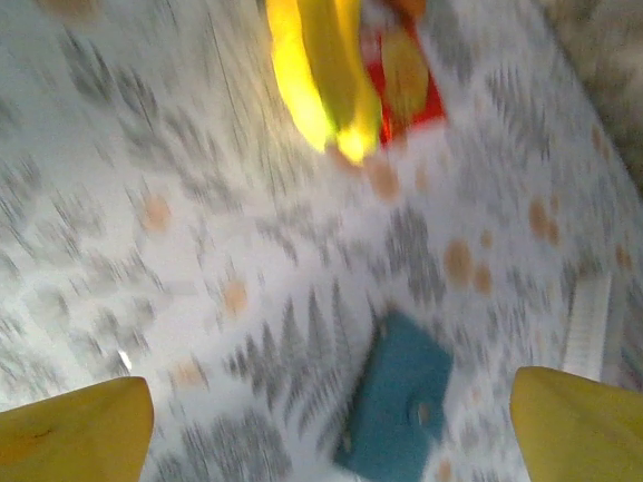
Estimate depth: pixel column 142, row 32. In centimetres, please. 20.8 centimetres
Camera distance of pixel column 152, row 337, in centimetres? 19.9 centimetres
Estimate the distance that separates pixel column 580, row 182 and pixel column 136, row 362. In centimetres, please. 58.6 centimetres
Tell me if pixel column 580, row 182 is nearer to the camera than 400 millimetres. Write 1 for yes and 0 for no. 0
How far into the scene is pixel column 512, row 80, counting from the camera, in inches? 18.4 inches
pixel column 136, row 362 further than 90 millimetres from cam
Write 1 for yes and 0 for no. 1
